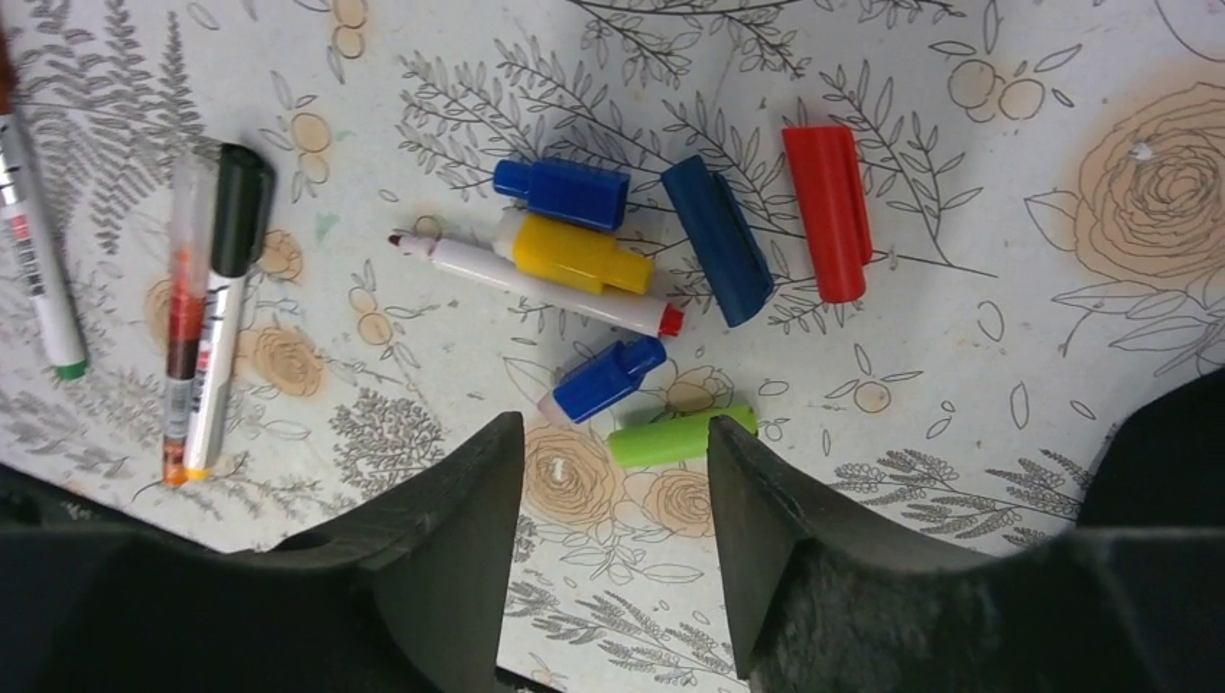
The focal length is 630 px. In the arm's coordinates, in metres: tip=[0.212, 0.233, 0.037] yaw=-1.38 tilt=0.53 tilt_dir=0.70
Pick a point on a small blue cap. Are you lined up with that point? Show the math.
Small blue cap: at (605, 378)
Spot straight below the gripper: (641, 380)
Offset right in the image ≈ -0.010 m
Offset up in the image ≈ 0.000 m
Image right, in the arm's axes = (cos(yaw), sin(yaw)) = (cos(-1.38), sin(-1.38)) = (0.190, -0.982)
Image up, in the arm's axes = (-sin(yaw), cos(yaw)) = (0.982, 0.190)
Move = offset right × image right + offset up × image up = -0.010 × (0.190, -0.982) + 0.000 × (0.982, 0.190) = (-0.002, 0.010) m
Goal = tip + move = (0.212, 0.233) + (-0.002, 0.010) = (0.210, 0.243) m
Distance to move = √((-0.002)² + 0.010²) = 0.010 m
Lined up (within 0.02 m)? 0.010 < 0.02, so yes
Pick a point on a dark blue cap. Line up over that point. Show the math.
Dark blue cap: at (737, 277)
Spot straight below the gripper: (641, 380)
Offset right in the image ≈ 0.023 m
Offset up in the image ≈ 0.031 m
Image right, in the arm's axes = (cos(yaw), sin(yaw)) = (cos(-1.38), sin(-1.38)) = (0.190, -0.982)
Image up, in the arm's axes = (-sin(yaw), cos(yaw)) = (0.982, 0.190)
Move = offset right × image right + offset up × image up = 0.023 × (0.190, -0.982) + 0.031 × (0.982, 0.190) = (0.035, -0.017) m
Goal = tip + move = (0.212, 0.233) + (0.035, -0.017) = (0.247, 0.216) m
Distance to move = √(0.035² + (-0.017)²) = 0.039 m
Lined up already (within 0.02 m)? 0.039 ≥ 0.02, so no
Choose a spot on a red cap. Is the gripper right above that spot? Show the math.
Red cap: at (822, 159)
Spot straight below the gripper: (641, 380)
Offset right in the image ≈ 0.040 m
Offset up in the image ≈ 0.059 m
Image right, in the arm's axes = (cos(yaw), sin(yaw)) = (cos(-1.38), sin(-1.38)) = (0.190, -0.982)
Image up, in the arm's axes = (-sin(yaw), cos(yaw)) = (0.982, 0.190)
Move = offset right × image right + offset up × image up = 0.040 × (0.190, -0.982) + 0.059 × (0.982, 0.190) = (0.066, -0.028) m
Goal = tip + move = (0.212, 0.233) + (0.066, -0.028) = (0.278, 0.205) m
Distance to move = √(0.066² + (-0.028)²) = 0.072 m
Lined up (within 0.02 m)? 0.072 ≥ 0.02, so no
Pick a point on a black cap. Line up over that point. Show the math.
Black cap: at (244, 179)
Spot straight below the gripper: (641, 380)
Offset right in the image ≈ -0.119 m
Offset up in the image ≈ 0.049 m
Image right, in the arm's axes = (cos(yaw), sin(yaw)) = (cos(-1.38), sin(-1.38)) = (0.190, -0.982)
Image up, in the arm's axes = (-sin(yaw), cos(yaw)) = (0.982, 0.190)
Move = offset right × image right + offset up × image up = -0.119 × (0.190, -0.982) + 0.049 × (0.982, 0.190) = (0.026, 0.126) m
Goal = tip + move = (0.212, 0.233) + (0.026, 0.126) = (0.238, 0.359) m
Distance to move = √(0.026² + 0.126²) = 0.129 m
Lined up already (within 0.02 m)? 0.129 ≥ 0.02, so no
